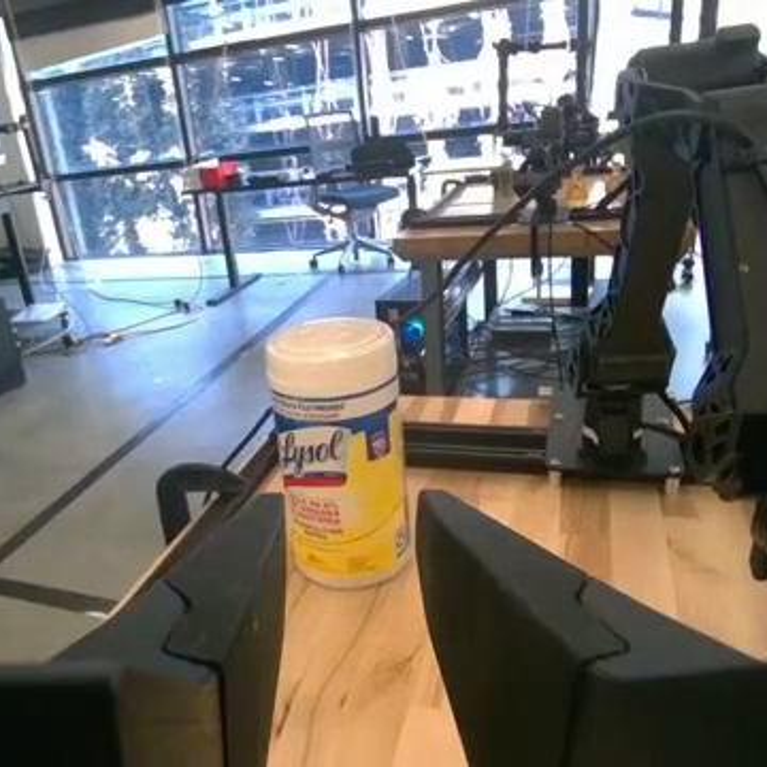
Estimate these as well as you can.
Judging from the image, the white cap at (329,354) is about 0.097m long.
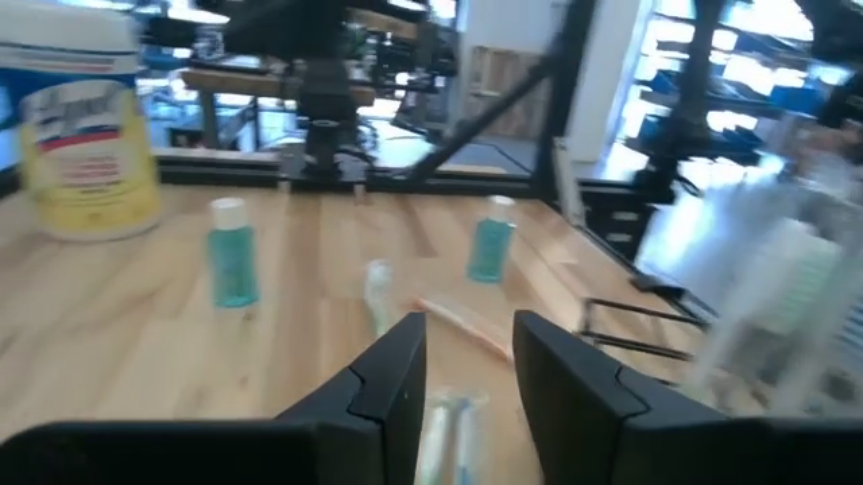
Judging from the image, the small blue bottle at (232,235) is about 0.093m long.
